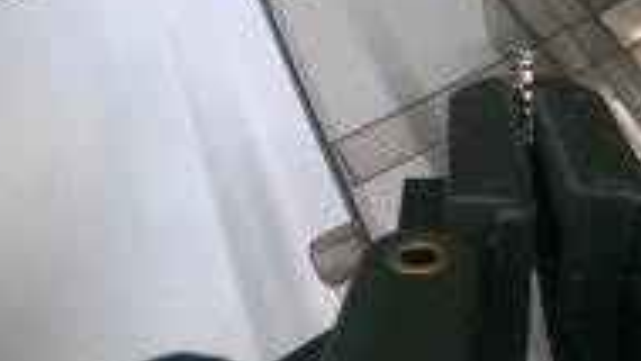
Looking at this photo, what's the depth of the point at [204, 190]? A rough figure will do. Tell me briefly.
Roughly 273 millimeters from the viewpoint.
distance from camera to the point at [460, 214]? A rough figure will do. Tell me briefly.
Maybe 76 millimeters.
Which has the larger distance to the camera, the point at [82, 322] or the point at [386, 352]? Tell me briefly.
The point at [82, 322] is further.
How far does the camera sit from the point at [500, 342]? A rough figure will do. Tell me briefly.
It's about 76 millimeters away.
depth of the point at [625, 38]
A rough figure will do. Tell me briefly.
The depth is 155 millimeters.
